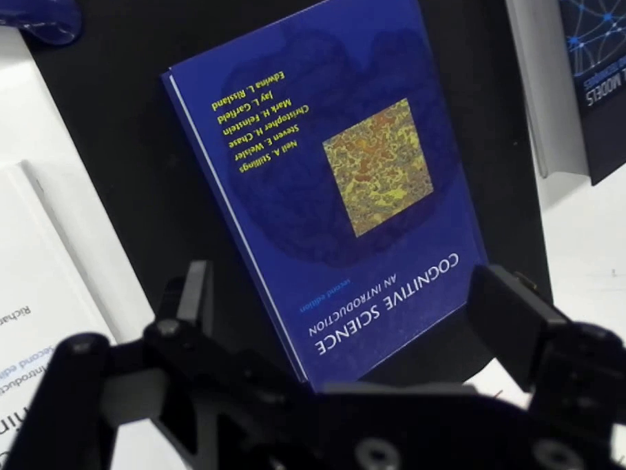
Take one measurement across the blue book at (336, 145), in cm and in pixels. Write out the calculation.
Physical span ≈ 25.6 cm
Endpoints: (282, 19), (419, 335)
Span in pixels = sqrt((419 - 282)^2 + (335 - 19)^2) = 344 px
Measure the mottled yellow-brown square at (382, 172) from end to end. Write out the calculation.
Physical span ≈ 7.4 cm
Endpoints: (364, 120), (397, 213)
Span in pixels = sqrt((397 - 364)^2 + (213 - 120)^2) = 99 px
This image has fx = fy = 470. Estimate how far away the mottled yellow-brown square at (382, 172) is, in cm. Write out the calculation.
Depth = focal length * physical span / span in pixels = 470 * 7.4 / 99 = 35.1 cm
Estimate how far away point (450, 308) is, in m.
0.381
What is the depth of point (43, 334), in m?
0.275
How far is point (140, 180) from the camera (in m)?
0.315
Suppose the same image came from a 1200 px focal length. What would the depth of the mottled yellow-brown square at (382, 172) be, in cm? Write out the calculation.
Depth = focal length * physical span / span in pixels = 1200 * 7.4 / 99 = 89.7 cm
